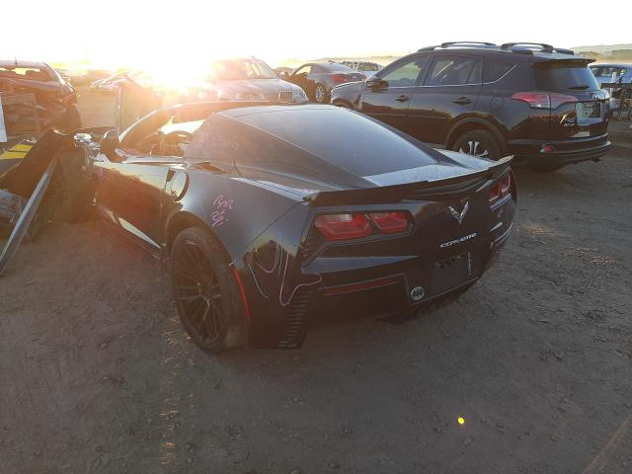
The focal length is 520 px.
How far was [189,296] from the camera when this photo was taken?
10.5 feet

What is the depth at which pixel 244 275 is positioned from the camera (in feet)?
8.63

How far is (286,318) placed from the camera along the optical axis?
251 cm

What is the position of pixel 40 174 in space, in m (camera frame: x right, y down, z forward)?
(-2.77, -0.63, 5.20)

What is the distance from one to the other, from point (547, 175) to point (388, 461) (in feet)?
21.9

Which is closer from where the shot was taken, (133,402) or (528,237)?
(133,402)

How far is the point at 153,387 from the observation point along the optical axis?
286cm

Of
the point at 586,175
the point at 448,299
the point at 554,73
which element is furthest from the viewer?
the point at 586,175

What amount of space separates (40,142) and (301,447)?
424 centimetres

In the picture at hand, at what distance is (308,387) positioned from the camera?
286 cm

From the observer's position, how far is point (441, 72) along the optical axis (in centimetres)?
741

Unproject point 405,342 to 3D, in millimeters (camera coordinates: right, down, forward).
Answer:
(567, 667, 3283)

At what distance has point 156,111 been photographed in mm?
4336

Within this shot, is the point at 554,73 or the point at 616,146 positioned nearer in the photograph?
the point at 554,73

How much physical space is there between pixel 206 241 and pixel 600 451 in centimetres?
218

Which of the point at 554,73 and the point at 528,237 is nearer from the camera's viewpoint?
the point at 528,237

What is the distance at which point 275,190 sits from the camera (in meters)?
2.62

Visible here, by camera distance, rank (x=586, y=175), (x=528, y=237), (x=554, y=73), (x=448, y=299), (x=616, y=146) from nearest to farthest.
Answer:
(x=448, y=299)
(x=528, y=237)
(x=554, y=73)
(x=586, y=175)
(x=616, y=146)

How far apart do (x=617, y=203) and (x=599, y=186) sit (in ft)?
3.38

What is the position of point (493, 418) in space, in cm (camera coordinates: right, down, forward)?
(88, 90, 258)

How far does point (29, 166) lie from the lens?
16.9ft

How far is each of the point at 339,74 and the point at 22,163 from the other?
48.0ft

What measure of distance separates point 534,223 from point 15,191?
5434 millimetres
